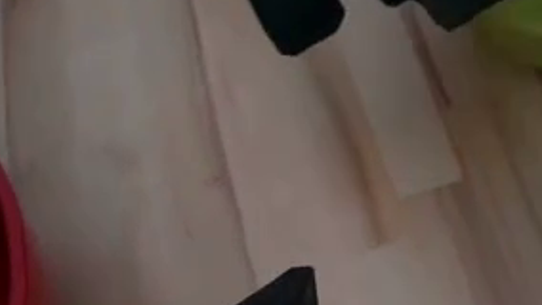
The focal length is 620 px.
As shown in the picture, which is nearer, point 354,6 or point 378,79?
point 378,79

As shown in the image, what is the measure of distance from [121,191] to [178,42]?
11.7 centimetres

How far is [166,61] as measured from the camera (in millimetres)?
452

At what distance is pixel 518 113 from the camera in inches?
14.68

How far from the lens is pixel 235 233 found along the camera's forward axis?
0.38 meters

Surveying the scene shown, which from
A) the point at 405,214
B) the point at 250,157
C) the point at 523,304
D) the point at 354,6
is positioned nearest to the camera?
the point at 523,304

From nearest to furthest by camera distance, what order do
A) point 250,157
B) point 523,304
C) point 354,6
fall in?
1. point 523,304
2. point 250,157
3. point 354,6

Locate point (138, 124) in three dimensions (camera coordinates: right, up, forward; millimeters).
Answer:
(-84, 18, 430)

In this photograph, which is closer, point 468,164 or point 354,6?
point 468,164

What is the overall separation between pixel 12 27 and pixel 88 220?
179 millimetres

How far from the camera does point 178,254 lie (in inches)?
14.87

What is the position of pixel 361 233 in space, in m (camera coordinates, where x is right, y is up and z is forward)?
(0.053, -0.047, 0.358)

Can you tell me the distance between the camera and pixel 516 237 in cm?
33.5

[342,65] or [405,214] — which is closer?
[405,214]

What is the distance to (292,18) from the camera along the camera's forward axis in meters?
0.30

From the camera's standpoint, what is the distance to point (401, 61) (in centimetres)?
41.0

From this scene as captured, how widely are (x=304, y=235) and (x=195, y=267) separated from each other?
6.6 centimetres

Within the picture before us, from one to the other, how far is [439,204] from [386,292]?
6.2cm

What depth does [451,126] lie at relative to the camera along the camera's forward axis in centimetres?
37.8

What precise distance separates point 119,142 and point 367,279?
0.19m

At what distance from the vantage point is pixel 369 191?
1.213 feet

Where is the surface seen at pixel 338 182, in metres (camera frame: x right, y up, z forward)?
(0.042, -0.018, 0.377)

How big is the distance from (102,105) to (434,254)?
0.801 ft
